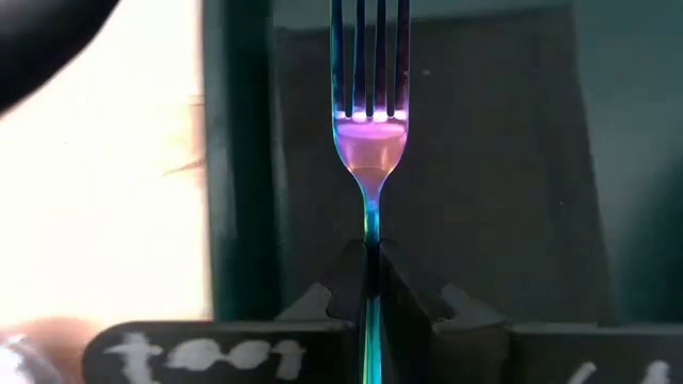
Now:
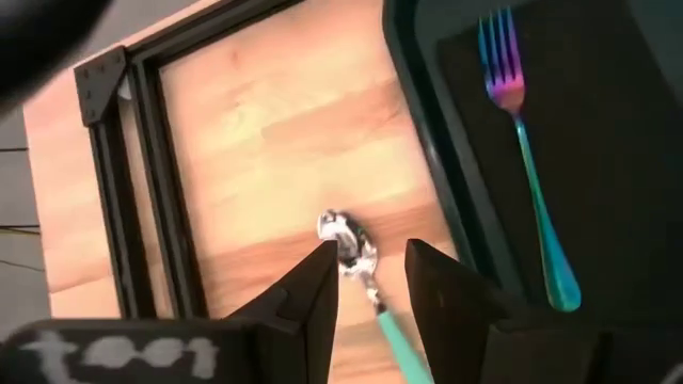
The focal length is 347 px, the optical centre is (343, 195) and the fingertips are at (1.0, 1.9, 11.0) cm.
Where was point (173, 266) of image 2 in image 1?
out of view
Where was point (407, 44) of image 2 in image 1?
[240, 23]
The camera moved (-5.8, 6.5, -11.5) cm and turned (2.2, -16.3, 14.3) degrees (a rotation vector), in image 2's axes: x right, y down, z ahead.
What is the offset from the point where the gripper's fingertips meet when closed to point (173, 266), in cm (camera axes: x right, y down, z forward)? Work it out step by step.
Match in image 1: out of view, so can't triangulate
Estimated depth ≈ 29.8 cm
Right of the camera ≈ -14.8 cm
Down from the camera ≈ 6.1 cm
From the fingertips = (right, down, depth) - fingertips = (-14.8, 6.1, 29.8) - (1.0, 1.9, 11.0) = (-15.8, 4.2, 18.8) cm
If I closed now, would that point be between the fingertips? no
